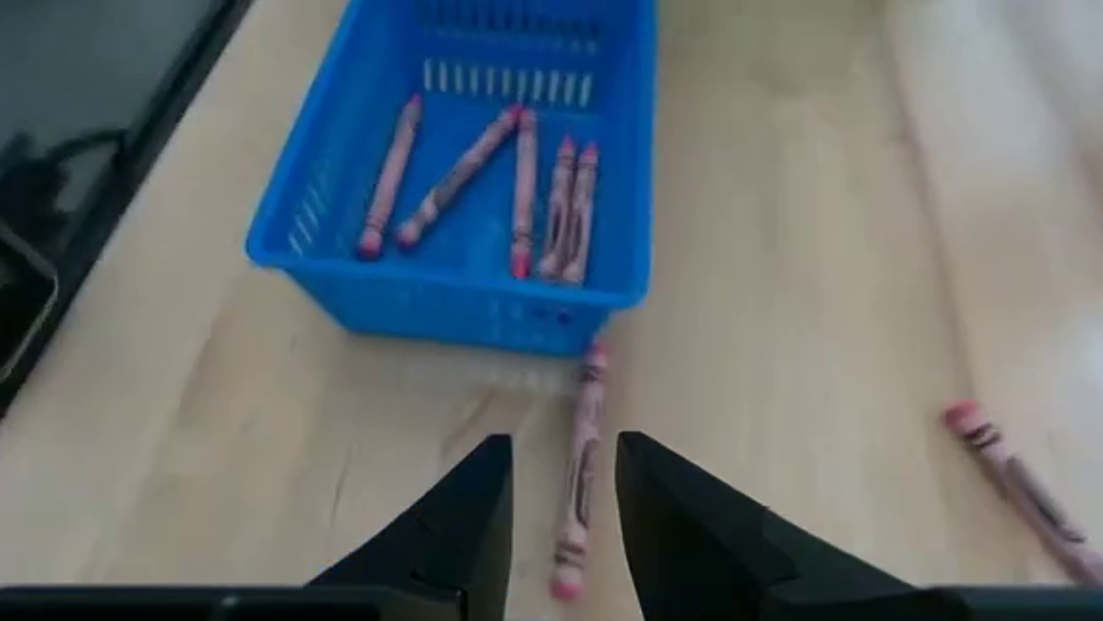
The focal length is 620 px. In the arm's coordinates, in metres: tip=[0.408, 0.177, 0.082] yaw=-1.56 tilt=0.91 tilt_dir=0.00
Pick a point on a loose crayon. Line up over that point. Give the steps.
Loose crayon: pixel (579, 460)
Going straight down, the gripper lands at: (544, 570)
Offset right in the image ≈ 0.012 m
Offset up in the image ≈ 0.034 m
Image right, in the arm's axes = (cos(yaw), sin(yaw)) = (cos(-1.56), sin(-1.56)) = (0.011, -1.000)
Image up, in the arm's axes = (-sin(yaw), cos(yaw)) = (1.000, 0.011)
Move = offset right × image right + offset up × image up = 0.012 × (0.011, -1.000) + 0.034 × (1.000, 0.011) = (0.034, -0.012) m
New position = tip + move = (0.408, 0.177) + (0.034, -0.012) = (0.442, 0.165) m
Distance to move = √(0.034² + (-0.012)²) = 0.036 m
Lined up to begin with (within 0.02 m)? 0.036 ≥ 0.02, so no
